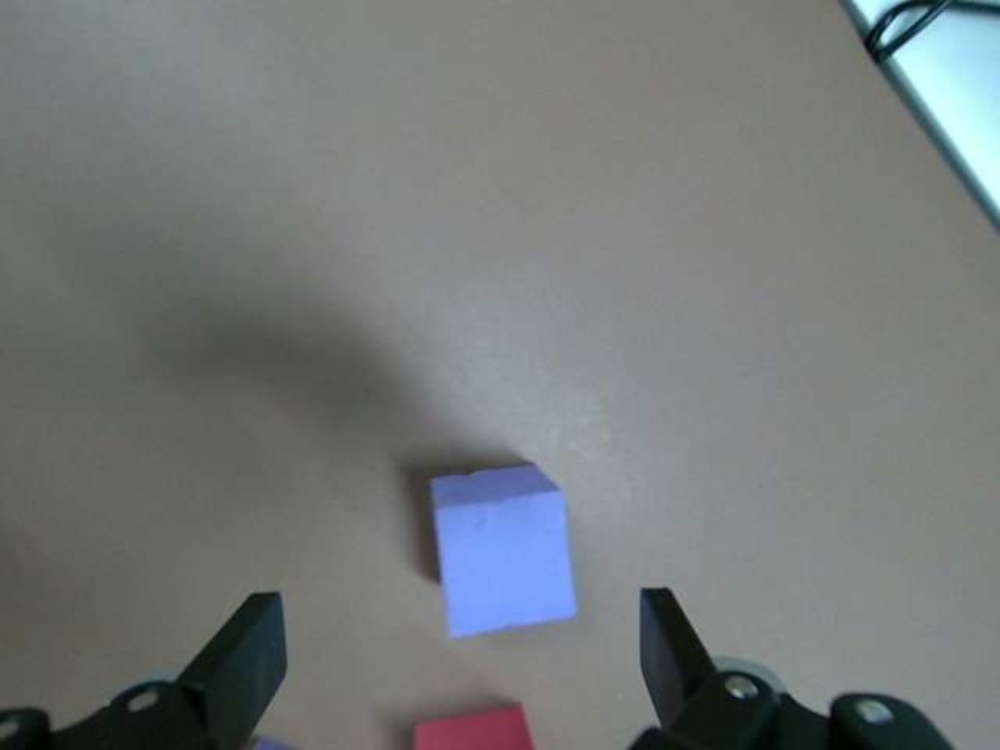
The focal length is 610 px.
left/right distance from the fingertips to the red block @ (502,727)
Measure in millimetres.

11 mm right

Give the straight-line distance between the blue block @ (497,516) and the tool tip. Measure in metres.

0.107 m

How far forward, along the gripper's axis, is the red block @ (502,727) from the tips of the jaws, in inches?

5.4 in

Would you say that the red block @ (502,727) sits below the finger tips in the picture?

yes

